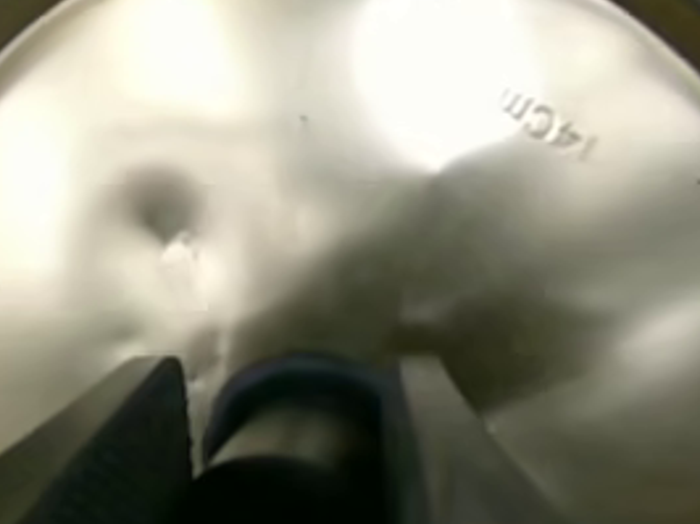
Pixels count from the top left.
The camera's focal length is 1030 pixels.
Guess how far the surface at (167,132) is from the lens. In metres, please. The depth is 0.153 m.
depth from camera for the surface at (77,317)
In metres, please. Its depth is about 0.158 m.
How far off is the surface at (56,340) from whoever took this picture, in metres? That's 0.159 m.
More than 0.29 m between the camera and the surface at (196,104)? No
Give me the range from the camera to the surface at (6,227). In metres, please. Somewhere near 0.158 m.
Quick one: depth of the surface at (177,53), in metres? I'd estimate 0.151 m.
